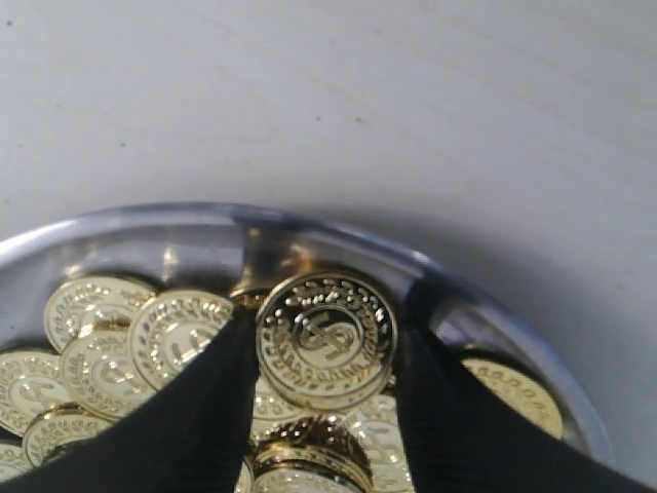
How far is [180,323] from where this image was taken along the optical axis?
12.7 cm

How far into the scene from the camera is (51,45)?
112mm

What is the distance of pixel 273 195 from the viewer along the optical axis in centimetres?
12.1

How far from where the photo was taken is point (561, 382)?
0.127 meters

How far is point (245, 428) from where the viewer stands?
10.8 cm

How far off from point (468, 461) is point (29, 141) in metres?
0.117

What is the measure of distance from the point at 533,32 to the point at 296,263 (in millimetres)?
69

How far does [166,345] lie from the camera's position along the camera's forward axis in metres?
0.130

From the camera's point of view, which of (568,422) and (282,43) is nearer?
(282,43)

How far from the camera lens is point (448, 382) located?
0.290 ft

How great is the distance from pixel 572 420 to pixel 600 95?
0.272 feet

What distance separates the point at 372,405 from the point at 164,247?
65 millimetres

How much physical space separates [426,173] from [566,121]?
0.098 ft

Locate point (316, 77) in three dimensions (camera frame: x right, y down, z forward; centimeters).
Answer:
(-0.2, -3.2, 11.0)

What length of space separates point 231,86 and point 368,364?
2.82 inches

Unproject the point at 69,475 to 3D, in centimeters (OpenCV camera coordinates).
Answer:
(-3.0, 3.0, 6.0)

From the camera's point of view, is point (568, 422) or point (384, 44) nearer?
point (384, 44)

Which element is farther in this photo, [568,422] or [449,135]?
[568,422]

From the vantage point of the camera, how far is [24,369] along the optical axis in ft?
0.462

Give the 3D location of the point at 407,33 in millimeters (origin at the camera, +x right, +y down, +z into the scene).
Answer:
(16, -39, 103)

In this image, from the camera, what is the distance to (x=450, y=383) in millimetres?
88
